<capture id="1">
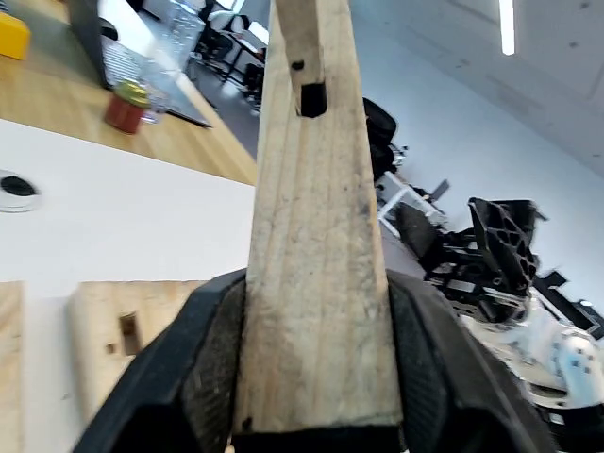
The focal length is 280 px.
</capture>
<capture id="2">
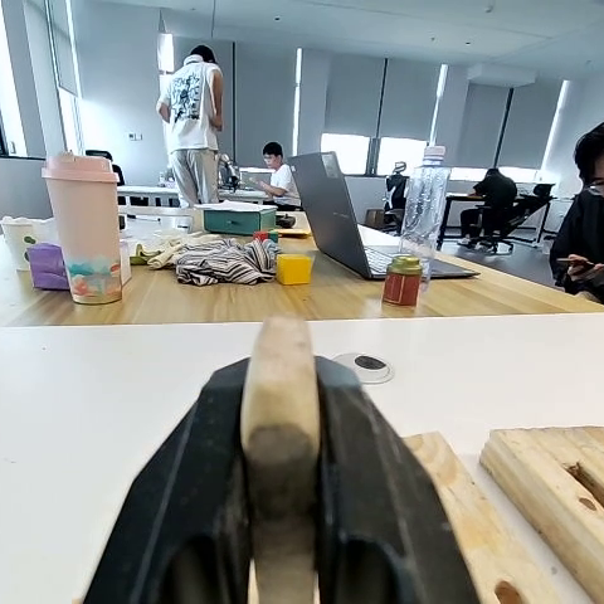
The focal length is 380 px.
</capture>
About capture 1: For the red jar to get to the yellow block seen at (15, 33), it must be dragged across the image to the left.
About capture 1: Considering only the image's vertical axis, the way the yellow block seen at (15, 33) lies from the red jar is up.
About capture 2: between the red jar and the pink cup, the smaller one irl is the red jar.
